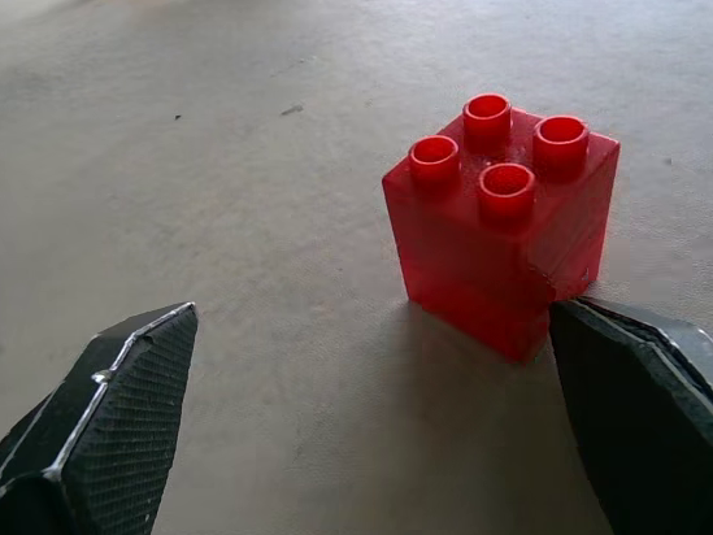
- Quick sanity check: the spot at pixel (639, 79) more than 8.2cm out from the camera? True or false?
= true
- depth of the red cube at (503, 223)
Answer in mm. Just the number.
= 89
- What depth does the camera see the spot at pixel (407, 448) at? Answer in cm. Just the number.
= 10.0
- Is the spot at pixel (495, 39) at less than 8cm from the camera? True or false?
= false
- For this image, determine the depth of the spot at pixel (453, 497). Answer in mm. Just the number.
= 92
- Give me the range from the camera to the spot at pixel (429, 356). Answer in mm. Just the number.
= 114
